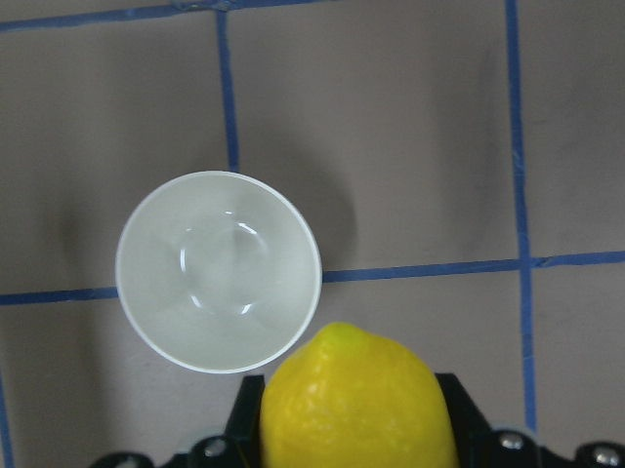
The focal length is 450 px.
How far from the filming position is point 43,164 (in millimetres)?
401

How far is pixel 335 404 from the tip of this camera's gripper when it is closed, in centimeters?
2.9

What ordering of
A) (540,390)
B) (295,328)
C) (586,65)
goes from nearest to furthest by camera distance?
(295,328)
(586,65)
(540,390)

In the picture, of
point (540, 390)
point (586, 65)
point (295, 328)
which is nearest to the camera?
point (295, 328)

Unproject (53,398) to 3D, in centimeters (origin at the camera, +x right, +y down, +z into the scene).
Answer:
(-24.3, 15.3, 42.0)

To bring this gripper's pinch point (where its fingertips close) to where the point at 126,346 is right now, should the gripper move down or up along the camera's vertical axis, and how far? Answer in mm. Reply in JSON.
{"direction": "down", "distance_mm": 46}

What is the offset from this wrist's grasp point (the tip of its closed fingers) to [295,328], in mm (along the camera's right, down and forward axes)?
(-26, 14, 184)

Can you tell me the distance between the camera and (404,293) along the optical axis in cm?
40.2

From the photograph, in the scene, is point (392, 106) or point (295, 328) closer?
point (295, 328)

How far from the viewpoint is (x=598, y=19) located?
0.377m

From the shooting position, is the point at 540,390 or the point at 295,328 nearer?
the point at 295,328

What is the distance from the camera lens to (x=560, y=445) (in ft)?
1.343

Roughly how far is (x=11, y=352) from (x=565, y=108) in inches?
21.25

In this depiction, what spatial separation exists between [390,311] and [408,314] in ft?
0.054

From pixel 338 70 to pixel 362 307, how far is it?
0.207 meters

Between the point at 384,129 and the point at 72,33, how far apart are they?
281 millimetres

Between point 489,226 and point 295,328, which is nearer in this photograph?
point 295,328

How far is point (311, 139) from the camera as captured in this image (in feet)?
1.289

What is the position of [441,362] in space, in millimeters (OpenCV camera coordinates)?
(114, 115, 406)

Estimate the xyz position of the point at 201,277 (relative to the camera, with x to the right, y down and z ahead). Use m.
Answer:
(-0.100, 0.038, 0.401)

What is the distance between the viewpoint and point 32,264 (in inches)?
16.14

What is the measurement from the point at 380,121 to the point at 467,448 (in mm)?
311

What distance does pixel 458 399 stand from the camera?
0.135 meters

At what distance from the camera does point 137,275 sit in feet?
1.153

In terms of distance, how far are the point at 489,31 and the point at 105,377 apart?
0.456 m

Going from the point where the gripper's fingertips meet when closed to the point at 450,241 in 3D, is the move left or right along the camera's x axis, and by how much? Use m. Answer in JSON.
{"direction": "right", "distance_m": 0.107}

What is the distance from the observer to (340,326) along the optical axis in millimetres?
163
